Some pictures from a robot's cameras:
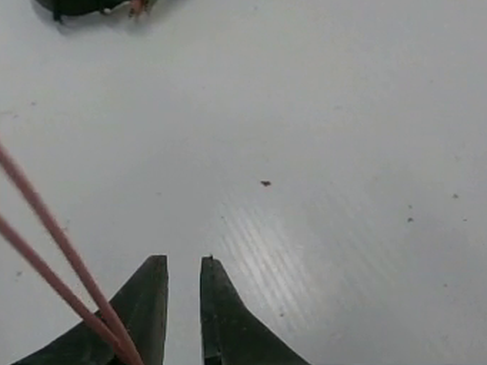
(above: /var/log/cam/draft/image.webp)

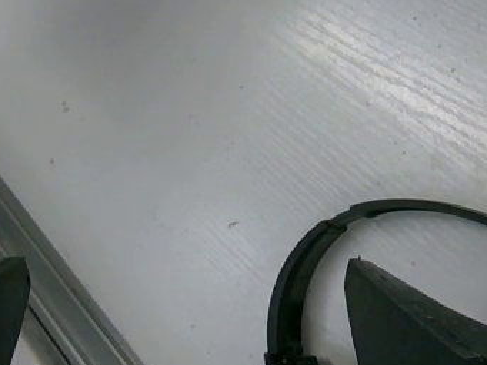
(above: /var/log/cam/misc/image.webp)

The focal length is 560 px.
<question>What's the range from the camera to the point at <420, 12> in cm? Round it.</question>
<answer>27</answer>
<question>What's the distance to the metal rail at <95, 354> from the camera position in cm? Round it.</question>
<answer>37</answer>
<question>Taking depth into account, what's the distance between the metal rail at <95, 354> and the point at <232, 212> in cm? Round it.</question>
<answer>14</answer>
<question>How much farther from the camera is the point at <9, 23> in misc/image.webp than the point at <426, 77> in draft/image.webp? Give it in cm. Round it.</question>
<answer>10</answer>
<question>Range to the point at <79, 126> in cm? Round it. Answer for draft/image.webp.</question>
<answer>38</answer>
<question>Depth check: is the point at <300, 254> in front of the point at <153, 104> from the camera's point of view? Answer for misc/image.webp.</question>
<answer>yes</answer>
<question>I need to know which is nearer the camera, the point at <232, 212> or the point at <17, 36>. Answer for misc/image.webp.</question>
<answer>point at <232, 212></answer>
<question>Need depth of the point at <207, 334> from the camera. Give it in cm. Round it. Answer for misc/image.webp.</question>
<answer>32</answer>
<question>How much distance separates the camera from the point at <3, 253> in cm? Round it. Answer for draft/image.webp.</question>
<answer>34</answer>
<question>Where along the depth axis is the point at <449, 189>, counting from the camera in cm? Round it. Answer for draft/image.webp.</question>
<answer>30</answer>
